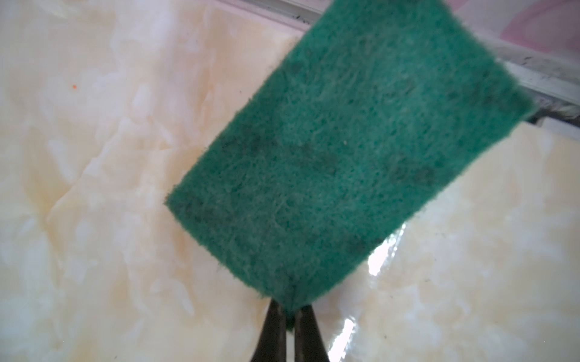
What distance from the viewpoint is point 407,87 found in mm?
83

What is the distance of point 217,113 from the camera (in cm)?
9.7

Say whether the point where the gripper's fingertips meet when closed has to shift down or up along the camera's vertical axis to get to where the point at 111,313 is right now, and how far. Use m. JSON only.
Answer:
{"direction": "down", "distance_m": 0.017}

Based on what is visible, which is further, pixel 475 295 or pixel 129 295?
pixel 129 295

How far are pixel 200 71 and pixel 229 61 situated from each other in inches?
0.58

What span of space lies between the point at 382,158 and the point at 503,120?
4.7 cm

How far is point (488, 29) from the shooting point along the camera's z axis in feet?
0.269

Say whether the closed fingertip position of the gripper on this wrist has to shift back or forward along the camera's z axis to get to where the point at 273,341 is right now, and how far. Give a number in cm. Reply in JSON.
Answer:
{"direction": "back", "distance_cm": 3.2}

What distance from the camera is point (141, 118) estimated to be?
0.335 feet

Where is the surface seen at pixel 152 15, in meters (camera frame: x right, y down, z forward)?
(-0.066, -0.076, 0.098)

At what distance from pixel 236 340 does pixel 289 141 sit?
0.097 m

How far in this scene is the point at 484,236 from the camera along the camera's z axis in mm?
85

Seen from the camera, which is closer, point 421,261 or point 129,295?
point 421,261

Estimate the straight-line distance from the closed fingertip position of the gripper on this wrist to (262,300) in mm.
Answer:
14

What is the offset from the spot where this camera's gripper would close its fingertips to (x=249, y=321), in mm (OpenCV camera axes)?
(-19, 15, 7)

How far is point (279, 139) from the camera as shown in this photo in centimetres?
9.1

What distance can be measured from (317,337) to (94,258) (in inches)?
4.89

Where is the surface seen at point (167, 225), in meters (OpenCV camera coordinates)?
(-0.062, 0.021, 0.104)

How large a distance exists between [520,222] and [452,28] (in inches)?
3.09

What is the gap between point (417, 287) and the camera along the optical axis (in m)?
0.090

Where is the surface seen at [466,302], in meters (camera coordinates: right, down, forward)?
(0.078, 0.049, 0.088)

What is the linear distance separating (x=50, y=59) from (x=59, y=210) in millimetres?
75

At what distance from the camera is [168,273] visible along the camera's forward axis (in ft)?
0.346

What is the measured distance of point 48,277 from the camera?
0.115 metres
